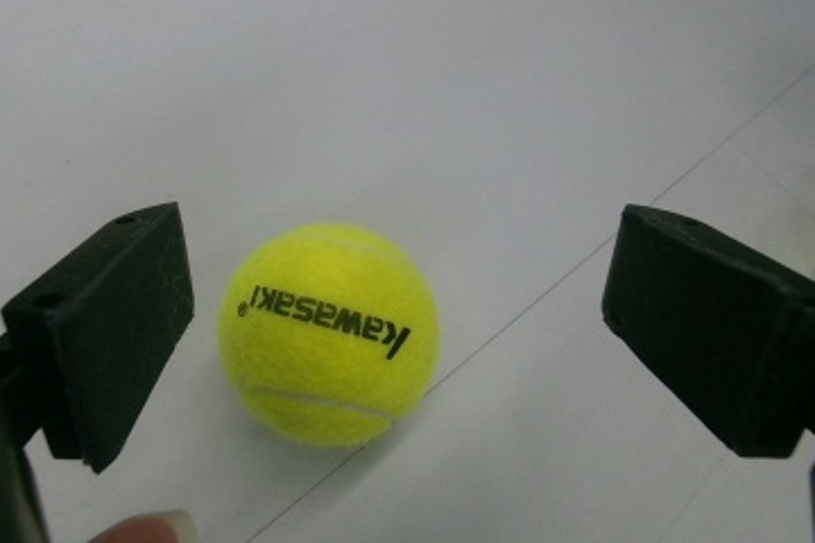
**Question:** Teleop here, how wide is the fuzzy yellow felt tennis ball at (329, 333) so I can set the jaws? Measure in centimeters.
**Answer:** 6.1 cm.

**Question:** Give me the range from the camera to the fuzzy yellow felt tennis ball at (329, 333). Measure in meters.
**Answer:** 0.121 m.

